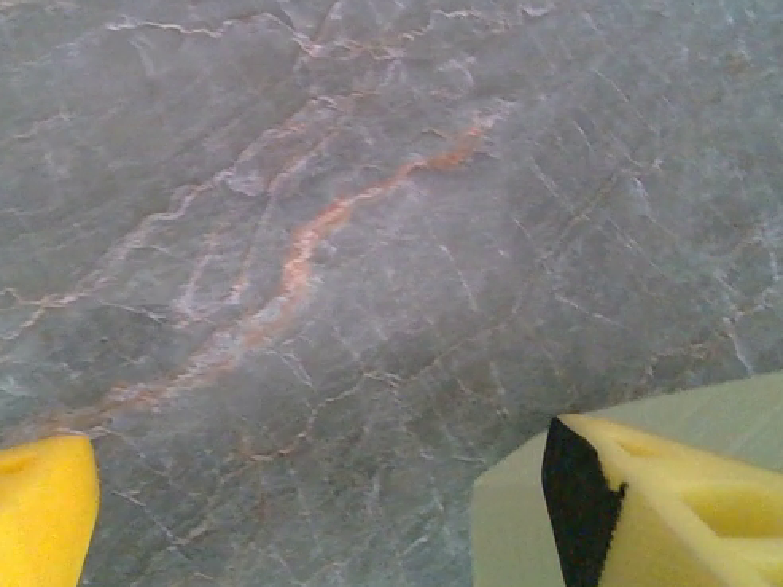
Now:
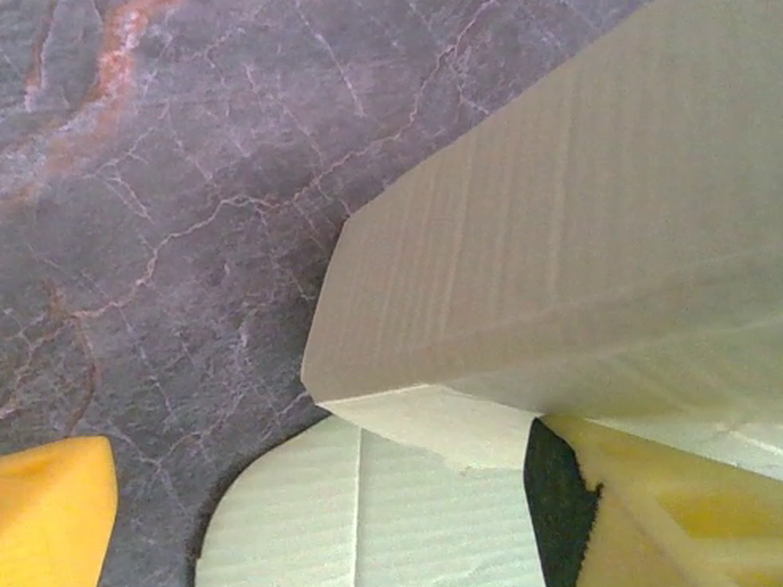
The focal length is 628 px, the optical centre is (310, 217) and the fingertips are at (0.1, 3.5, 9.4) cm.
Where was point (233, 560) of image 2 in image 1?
out of view
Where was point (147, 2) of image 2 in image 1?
[319, 224]
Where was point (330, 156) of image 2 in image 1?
[448, 341]
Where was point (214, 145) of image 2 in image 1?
[361, 331]
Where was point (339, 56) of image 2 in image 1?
[458, 262]
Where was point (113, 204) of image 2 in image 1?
[287, 374]
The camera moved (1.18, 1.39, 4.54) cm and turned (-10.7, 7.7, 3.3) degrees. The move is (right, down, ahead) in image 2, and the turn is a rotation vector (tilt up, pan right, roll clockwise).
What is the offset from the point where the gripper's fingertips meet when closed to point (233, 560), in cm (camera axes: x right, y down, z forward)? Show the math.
Match in image 1: out of view, so can't triangulate
Depth: about 13.1 cm
Right of the camera = (x - centre x) * depth / focal length = (233 - 310) * 13.1 / 628 = -1.6 cm
Down from the camera = (y - centre y) * depth / focal length = (560 - 217) * 13.1 / 628 = 7.2 cm
Offset = (right, down, depth) - fingertips = (-1.6, 7.2, 13.1) - (0.1, 3.5, 9.4) = (-1.7, 3.7, 3.7) cm
Would closing now pinch that exact spot? no
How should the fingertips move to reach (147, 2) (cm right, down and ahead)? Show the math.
Match in image 1: (319, 224)
Lens distortion: small
With the camera's turn undone = (319, 224) rotated by (10.7, -7.7, -3.3) degrees = (230, 107)
Disparity in y = 107 - 2 = 105 px
Pixels from centre = 107 - 217 = -110 px
Depth = (focal length * move down - pixels from centre * move ahead) / disparity = (628 * 1.39 - (-110) * 4.54) / 105 = (872.92 - (-499.4)) / 105 = 1372.32 / 105 = 13.1 cm
Right of the camera = (x - centre x) * depth / focal length = (147 - 310) * 13.1 / 628 = -3.4 cm
Down from the camera = (y - centre y) * depth / focal length = (2 - 217) * 13.1 / 628 = -4.5 cm
Offset = (right, down, depth) - fingertips = (-3.4, -4.5, 13.1) - (0.1, 3.5, 9.4) = (-3.5, -8.0, 3.7) cm
Would closing now pinch that exact spot? no
